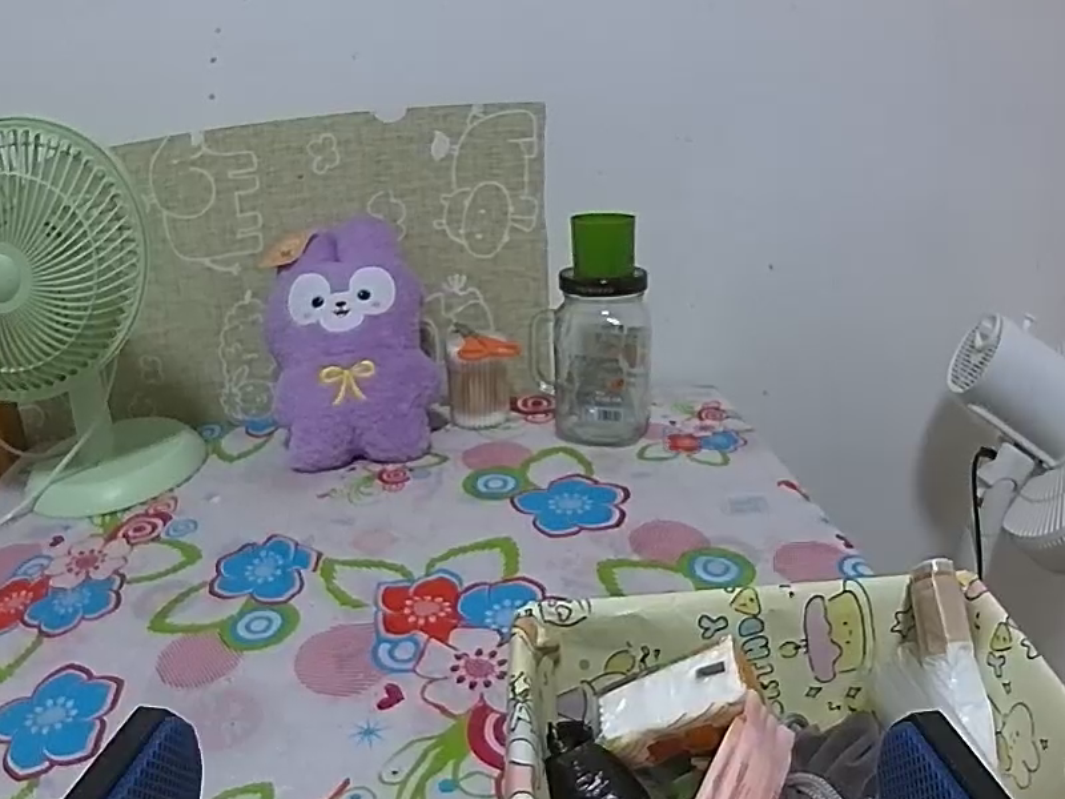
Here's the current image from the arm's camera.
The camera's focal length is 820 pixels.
### A graduated filter darkens the photo progressively toward its bottom edge. Which of the green desk fan or the purple plush toy gets darkened more?
1: the green desk fan
2: the purple plush toy
2

### From the camera's view, to catch the purple plush toy before it topples sideways into the green desk fan, put the support on its right or left side?
1: right
2: left
2

### Suppose something hits the purple plush toy on the side next to the green desk fan. Does the purple plush toy move left or right in the image?
1: left
2: right
2

